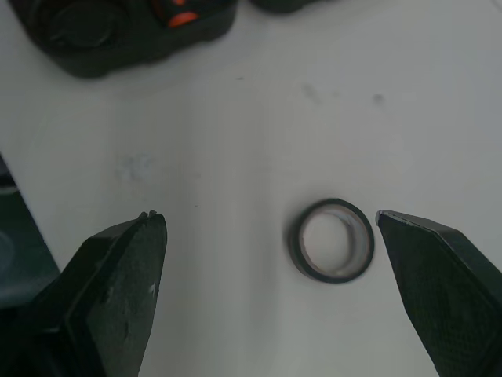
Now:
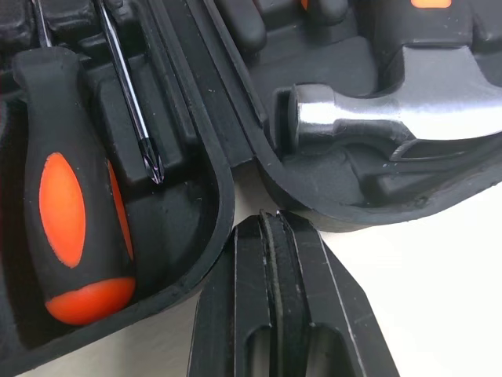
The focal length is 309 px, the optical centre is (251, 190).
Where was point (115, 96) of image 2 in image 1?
out of view
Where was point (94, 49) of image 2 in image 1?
out of view
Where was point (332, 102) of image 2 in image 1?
out of view
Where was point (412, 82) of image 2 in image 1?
out of view
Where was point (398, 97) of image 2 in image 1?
out of view
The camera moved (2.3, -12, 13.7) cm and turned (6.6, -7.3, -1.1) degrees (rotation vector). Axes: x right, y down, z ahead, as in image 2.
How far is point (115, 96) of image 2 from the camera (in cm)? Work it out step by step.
Match in image 1: out of view, so can't triangulate
Depth by eye ≈ 11.1 cm
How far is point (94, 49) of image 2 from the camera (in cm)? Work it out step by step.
Match in image 1: out of view, so can't triangulate
Depth by eye ≈ 12.2 cm
